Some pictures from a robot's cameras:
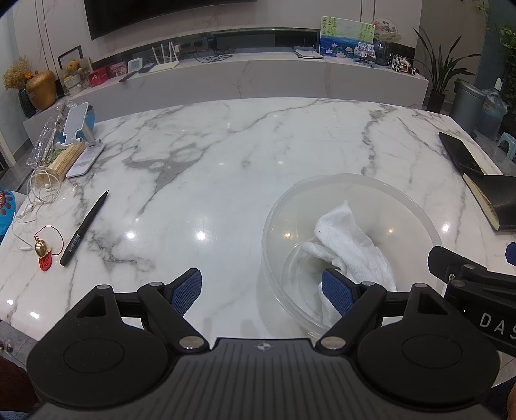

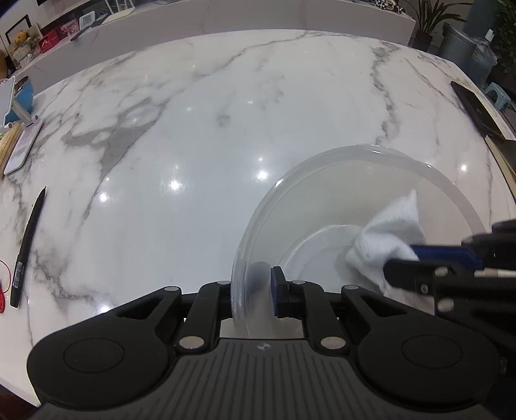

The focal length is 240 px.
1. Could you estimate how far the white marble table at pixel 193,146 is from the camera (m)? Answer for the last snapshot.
0.215
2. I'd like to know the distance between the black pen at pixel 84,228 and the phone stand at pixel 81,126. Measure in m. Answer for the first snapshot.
0.217
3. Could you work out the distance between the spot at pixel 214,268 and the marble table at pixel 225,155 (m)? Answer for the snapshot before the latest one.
0.195
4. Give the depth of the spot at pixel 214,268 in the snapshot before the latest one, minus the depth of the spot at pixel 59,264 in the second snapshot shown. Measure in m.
0.082
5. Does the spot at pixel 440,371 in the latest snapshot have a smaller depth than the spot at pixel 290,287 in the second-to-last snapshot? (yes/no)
Yes
